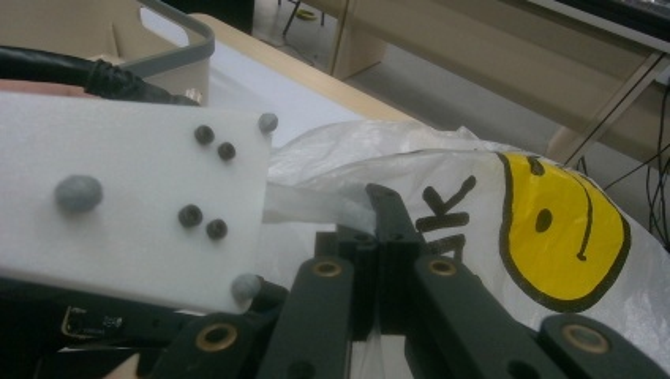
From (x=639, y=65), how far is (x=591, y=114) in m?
0.209

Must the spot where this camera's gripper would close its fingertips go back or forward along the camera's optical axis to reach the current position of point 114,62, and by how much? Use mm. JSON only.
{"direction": "forward", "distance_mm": 302}

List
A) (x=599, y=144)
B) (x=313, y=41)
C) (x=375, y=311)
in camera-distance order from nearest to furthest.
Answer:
(x=375, y=311)
(x=599, y=144)
(x=313, y=41)

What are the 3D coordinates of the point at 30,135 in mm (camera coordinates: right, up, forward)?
(-54, 10, 61)

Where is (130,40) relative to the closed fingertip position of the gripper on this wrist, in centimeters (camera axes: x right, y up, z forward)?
(-25.6, 18.8, 30.1)

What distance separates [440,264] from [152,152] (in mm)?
68

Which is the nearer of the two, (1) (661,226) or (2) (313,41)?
(1) (661,226)

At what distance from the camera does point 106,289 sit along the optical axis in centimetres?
6.6

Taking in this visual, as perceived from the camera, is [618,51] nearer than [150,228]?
No

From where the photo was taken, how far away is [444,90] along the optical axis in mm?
2156

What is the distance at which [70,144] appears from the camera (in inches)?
2.56

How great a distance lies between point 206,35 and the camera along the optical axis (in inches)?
13.59

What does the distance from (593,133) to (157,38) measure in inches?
61.02

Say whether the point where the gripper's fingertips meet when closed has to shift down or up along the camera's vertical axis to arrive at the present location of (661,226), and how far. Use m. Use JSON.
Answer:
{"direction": "down", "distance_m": 0.127}

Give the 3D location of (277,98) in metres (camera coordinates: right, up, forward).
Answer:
(-0.073, 0.116, 0.436)

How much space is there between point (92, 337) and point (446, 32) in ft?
5.350

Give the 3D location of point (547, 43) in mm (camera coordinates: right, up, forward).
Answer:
(798, 549, 1277)

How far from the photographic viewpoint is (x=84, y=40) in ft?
1.322

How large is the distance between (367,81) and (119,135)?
2.066m

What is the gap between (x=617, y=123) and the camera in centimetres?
128.0

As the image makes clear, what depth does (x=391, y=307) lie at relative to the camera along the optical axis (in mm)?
80

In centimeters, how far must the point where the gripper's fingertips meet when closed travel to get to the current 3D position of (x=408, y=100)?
197.3

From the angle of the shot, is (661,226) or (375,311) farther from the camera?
(661,226)

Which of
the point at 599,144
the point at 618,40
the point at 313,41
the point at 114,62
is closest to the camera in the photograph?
the point at 114,62

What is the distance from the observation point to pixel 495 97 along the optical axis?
88.80 inches

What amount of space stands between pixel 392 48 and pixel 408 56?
5.00 inches

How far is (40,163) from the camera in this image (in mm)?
61
